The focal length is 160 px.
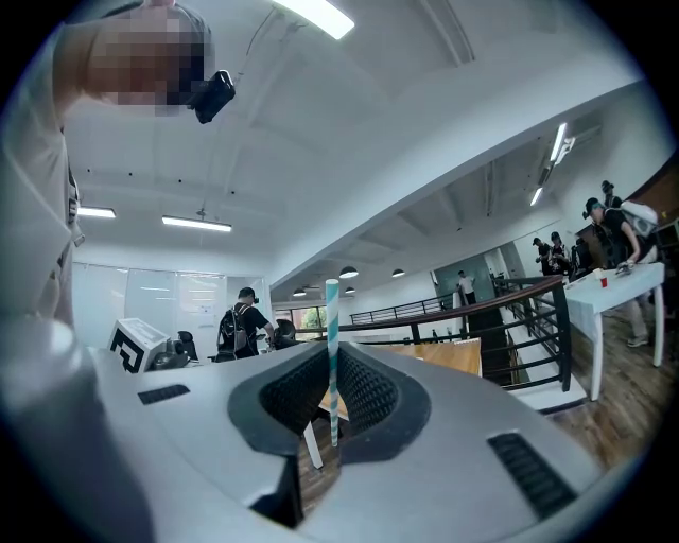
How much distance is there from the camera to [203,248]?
325.6cm

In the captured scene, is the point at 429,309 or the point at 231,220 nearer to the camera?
the point at 231,220

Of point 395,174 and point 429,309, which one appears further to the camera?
point 429,309

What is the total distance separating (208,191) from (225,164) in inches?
31.48

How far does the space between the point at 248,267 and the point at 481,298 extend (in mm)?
8527

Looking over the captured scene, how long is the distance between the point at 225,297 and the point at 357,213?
133.90 inches

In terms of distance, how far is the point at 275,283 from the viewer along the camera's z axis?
13.157 ft

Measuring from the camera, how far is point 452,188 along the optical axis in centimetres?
362.6

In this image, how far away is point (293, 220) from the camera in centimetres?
349.7

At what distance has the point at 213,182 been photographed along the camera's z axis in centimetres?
249.6

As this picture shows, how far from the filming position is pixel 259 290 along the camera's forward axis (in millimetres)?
3944

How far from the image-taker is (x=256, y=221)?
3840 mm

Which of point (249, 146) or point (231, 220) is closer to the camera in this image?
point (249, 146)

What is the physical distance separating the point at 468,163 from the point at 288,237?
3.52 m

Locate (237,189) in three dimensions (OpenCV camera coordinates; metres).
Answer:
(-2.135, -1.661, 2.828)

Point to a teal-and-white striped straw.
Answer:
(331,349)

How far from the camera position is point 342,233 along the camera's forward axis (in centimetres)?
223.5

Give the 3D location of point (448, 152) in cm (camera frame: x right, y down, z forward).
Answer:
(107.9, -115.0, 119.2)
